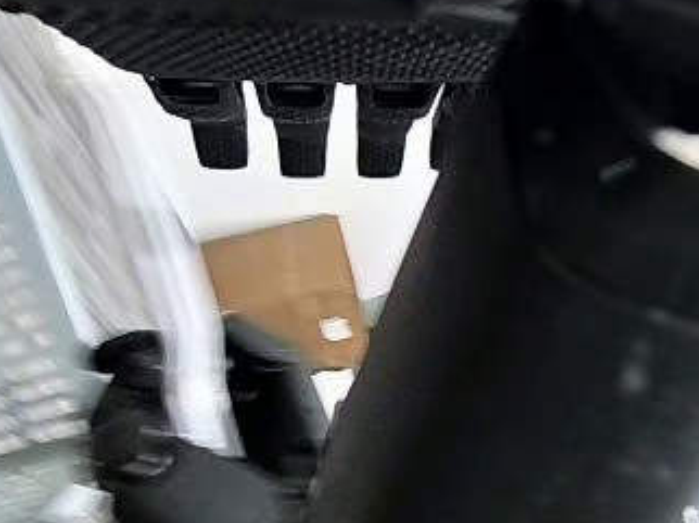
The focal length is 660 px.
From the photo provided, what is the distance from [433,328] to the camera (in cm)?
7.3

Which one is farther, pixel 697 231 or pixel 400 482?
pixel 400 482

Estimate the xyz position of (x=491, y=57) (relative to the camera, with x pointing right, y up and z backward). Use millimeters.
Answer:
(17, 24, -79)

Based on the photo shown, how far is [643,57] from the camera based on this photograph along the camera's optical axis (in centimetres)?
5.5

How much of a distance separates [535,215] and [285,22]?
31mm

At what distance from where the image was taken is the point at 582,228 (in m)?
0.058

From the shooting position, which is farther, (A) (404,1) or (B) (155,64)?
(B) (155,64)

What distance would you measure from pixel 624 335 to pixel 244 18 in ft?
0.156

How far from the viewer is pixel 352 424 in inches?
3.60

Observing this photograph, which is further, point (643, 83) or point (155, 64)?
point (155, 64)

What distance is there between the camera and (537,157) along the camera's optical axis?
6.0 cm

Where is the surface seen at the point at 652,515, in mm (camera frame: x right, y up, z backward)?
(34, -28, -74)

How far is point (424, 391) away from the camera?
75 mm

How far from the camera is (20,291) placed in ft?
1.294

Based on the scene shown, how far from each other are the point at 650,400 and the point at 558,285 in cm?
1.5

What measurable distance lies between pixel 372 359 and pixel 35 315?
1.190 feet

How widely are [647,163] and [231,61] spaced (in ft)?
0.182

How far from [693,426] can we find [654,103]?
3.3 centimetres

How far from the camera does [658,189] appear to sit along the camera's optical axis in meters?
0.055

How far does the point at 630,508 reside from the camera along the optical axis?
7.3cm

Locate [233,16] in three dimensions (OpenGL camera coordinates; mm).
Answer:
(-11, 24, -63)
